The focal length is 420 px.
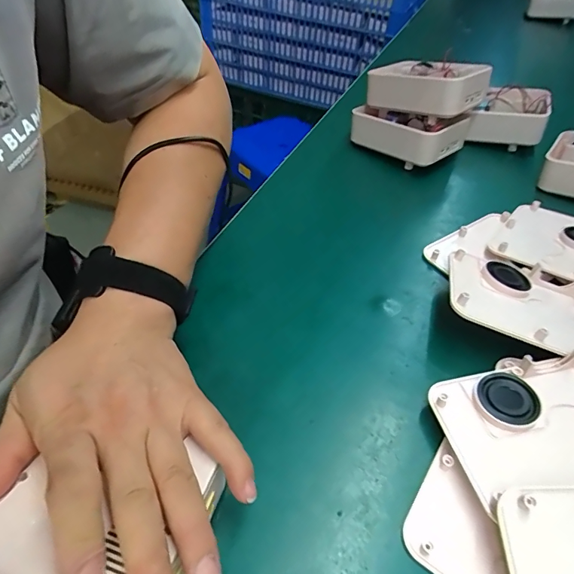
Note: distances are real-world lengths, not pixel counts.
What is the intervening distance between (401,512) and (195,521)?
0.131 m

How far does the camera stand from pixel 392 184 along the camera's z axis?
53.4 cm

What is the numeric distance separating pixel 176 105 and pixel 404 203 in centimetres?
30.2

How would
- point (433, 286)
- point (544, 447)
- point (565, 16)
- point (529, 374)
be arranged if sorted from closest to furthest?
point (544, 447) → point (529, 374) → point (433, 286) → point (565, 16)

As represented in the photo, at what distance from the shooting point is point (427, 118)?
0.506 metres

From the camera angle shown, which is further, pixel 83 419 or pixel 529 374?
pixel 529 374

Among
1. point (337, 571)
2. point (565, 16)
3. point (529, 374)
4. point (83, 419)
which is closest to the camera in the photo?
point (83, 419)

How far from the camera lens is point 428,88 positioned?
49.1 centimetres

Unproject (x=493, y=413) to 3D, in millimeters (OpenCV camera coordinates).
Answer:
(137, 84, 277)

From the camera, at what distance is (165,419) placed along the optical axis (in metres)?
0.224

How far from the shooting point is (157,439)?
21.5 centimetres

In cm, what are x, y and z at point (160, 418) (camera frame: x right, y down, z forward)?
(-6.8, 7.0, 22.3)

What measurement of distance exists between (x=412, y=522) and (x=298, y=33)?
1.344m

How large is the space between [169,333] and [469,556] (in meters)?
0.222

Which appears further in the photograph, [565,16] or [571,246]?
[565,16]

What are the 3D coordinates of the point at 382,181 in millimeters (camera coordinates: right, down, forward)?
(123, -137, 541)

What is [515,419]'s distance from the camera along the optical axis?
10.66 inches

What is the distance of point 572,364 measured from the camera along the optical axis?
30.1 centimetres

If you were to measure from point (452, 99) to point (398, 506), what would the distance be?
0.428m

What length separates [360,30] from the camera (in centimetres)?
117.7

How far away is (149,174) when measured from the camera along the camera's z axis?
1.038 feet

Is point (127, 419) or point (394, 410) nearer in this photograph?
point (127, 419)

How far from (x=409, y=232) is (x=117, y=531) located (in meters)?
0.404
